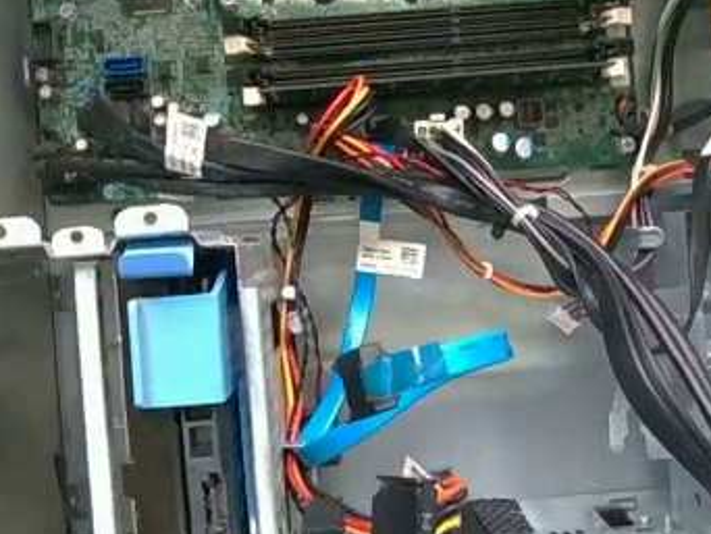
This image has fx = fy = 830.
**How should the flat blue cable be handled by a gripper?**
It should be held gently, without sharp creasing or pulling on its ends.

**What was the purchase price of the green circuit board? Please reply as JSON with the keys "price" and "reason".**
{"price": null, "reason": "The purchase price cannot be determined from the photograph."}

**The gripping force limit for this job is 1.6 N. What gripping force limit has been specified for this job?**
The specified gripping force limit is 1.6 N.

**Would you say point <464, 225> or the dark plug at pixel <404, 518> is farther from the camera?**
point <464, 225>

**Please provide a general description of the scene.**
The photograph shows the interior of an opened computer or server chassis, with a green circuit board and long slots along the top. Bundles of cables in several colours run across the metal interior. Metal brackets and plastic parts occupy the lower left.

